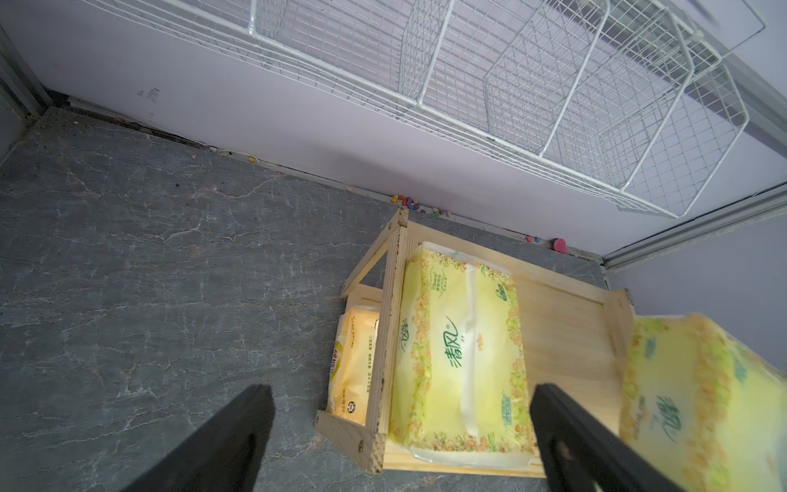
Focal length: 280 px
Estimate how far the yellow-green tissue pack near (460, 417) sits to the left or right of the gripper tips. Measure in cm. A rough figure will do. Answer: Right by 4 centimeters
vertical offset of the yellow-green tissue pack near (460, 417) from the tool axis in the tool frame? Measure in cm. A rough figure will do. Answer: Down by 8 centimeters
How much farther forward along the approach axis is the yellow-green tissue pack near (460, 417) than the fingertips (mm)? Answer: Approx. 48 millimeters
